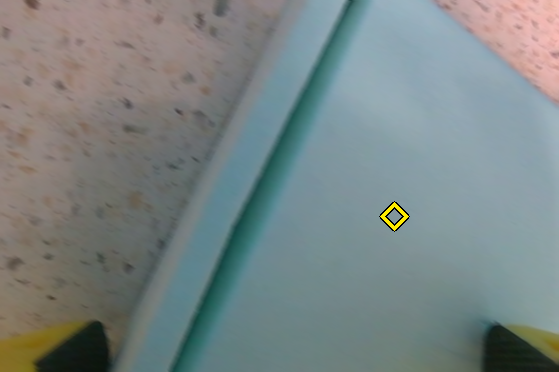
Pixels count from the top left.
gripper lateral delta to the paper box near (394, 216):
right 2 cm
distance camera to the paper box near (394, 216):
9 cm
